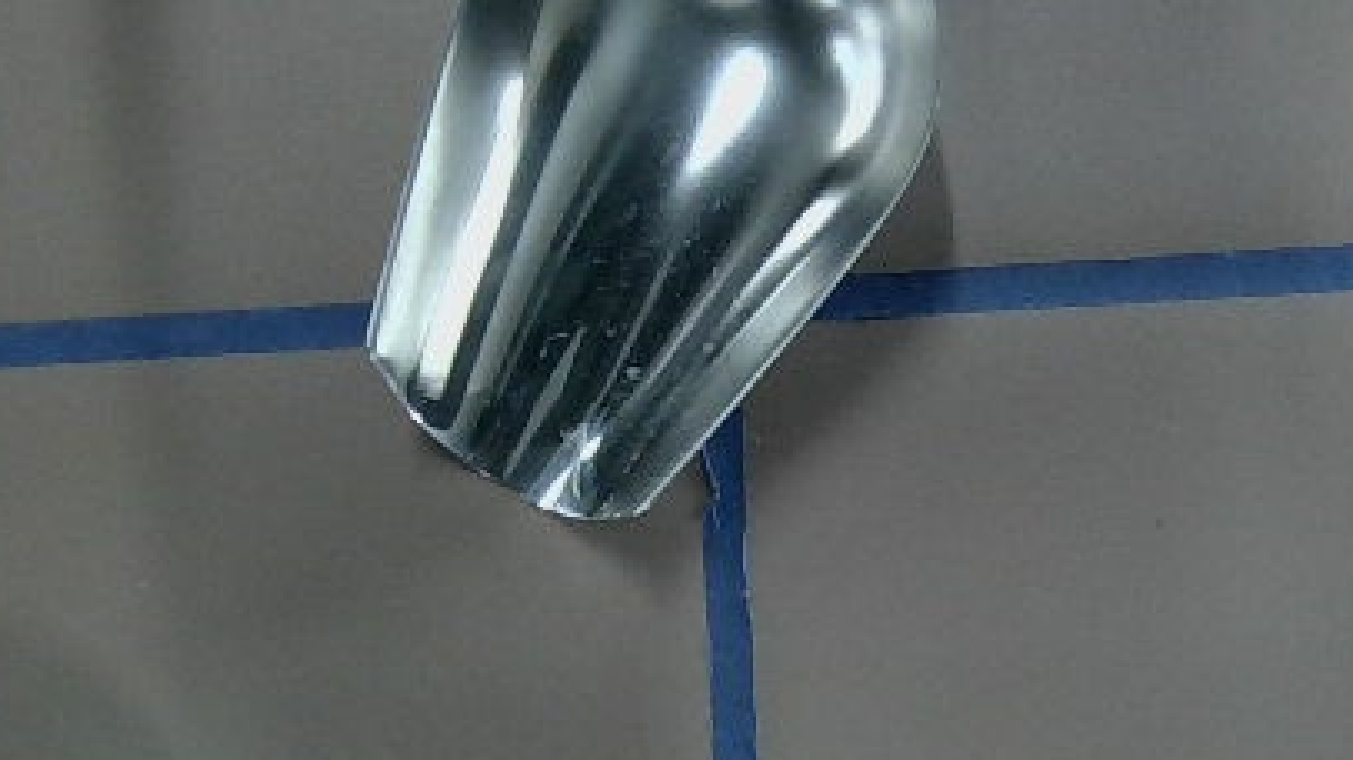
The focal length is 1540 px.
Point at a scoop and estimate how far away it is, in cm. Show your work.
Position in the image: (648, 131)
Edge pixels: (447, 52), (907, 189)
Size in the image = √((907 - 447)² + (189 - 52)²) = 480 px
True size ≈ 9.7 cm
Distance = focal length × true size / size in the image = 1540 × 9.7 / 480 = 31.1 cm
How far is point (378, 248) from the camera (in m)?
0.348
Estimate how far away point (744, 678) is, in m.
0.345
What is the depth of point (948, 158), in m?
0.341
